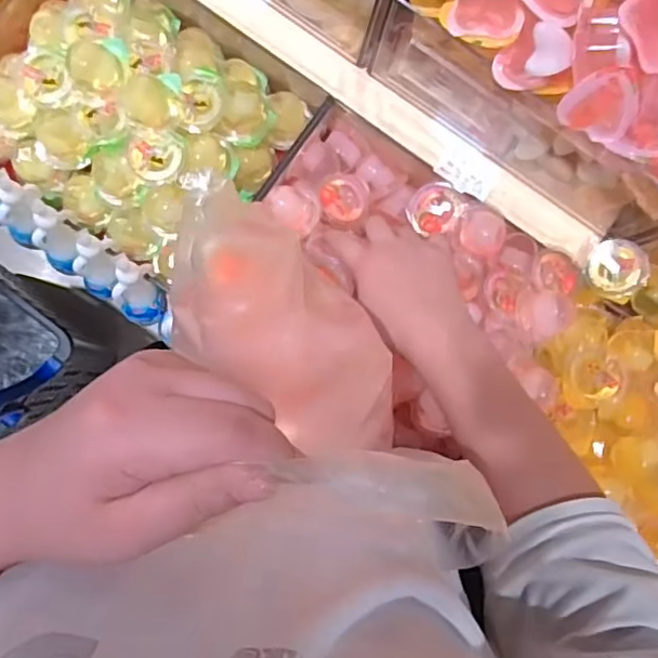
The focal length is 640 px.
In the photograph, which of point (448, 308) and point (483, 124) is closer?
point (448, 308)

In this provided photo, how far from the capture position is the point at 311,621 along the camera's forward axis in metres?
0.260

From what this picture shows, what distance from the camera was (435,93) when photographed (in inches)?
23.98

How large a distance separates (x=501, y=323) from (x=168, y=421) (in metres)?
0.445

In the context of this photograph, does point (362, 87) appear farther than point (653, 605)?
Yes

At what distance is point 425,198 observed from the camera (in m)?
0.638

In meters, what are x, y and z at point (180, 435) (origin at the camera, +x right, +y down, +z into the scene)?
(-0.050, 0.036, 0.214)

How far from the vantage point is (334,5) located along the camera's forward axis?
1.862 ft

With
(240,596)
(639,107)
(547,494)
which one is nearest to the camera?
(240,596)

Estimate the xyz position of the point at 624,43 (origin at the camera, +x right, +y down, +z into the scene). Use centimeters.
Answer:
(20.4, -19.6, 43.8)

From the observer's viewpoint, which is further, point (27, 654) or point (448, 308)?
point (448, 308)

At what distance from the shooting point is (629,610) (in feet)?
1.186

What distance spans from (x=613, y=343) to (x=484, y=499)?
33.2 cm

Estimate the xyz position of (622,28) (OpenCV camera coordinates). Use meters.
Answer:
(0.202, -0.206, 0.436)

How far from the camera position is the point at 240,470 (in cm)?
21.7

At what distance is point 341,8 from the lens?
56.4 cm

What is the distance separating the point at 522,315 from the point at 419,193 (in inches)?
6.34

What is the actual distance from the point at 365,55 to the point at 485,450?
0.388 meters

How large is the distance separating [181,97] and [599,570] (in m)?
0.504

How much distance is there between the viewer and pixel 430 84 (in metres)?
0.603

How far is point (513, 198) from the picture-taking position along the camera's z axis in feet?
2.078

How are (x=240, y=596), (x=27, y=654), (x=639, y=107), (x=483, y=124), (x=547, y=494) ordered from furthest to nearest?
(x=483, y=124)
(x=639, y=107)
(x=547, y=494)
(x=240, y=596)
(x=27, y=654)

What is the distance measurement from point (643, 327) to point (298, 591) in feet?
1.612
